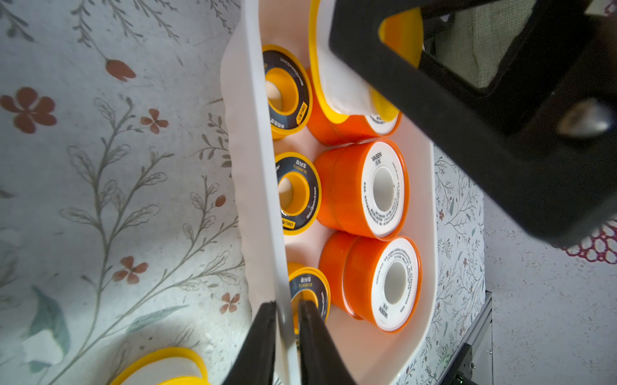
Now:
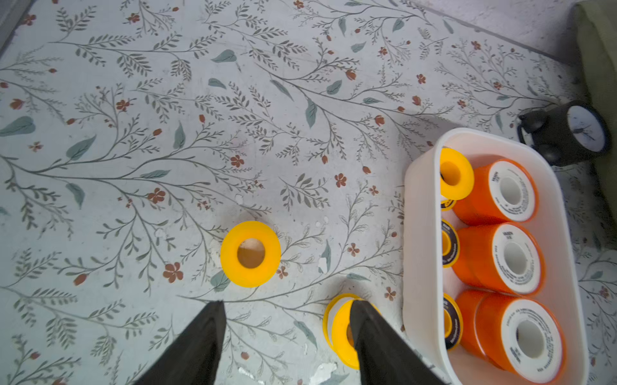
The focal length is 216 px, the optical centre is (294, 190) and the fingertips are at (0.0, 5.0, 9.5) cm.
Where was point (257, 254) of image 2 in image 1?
out of view
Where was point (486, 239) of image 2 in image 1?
[354, 171]
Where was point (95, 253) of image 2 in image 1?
out of view
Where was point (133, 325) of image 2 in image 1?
out of view
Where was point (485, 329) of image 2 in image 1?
[354, 289]
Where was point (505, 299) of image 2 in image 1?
[375, 248]
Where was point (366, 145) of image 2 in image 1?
out of view
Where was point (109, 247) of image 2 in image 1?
out of view
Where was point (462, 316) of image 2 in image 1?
[329, 284]
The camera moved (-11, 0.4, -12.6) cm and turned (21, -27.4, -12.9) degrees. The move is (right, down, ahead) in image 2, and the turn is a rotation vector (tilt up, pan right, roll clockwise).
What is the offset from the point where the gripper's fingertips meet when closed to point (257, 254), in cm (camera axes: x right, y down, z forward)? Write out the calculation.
Match in image 1: out of view, so can't triangulate
Depth by eye: about 22.9 cm
Right of the camera: about -3.9 cm
Down from the camera: about 6.4 cm
From the fingertips = (right, down, depth) - fingertips = (-3.9, 6.4, 22.9) - (0.0, 5.0, 9.5) = (-3.9, 1.4, 13.4) cm
Is that point where the fingertips would close? no
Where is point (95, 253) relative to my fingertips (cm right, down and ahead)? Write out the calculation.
Match in image 1: out of view, so can't triangulate
Depth by eye: about 20.5 cm
Right of the camera: about -18.8 cm
Down from the camera: about 5.6 cm
From the fingertips = (right, down, depth) - fingertips = (-18.8, 5.6, 20.5) - (0.0, 5.0, 9.5) = (-18.8, 0.6, 11.0) cm
Is that point where the fingertips would close? no
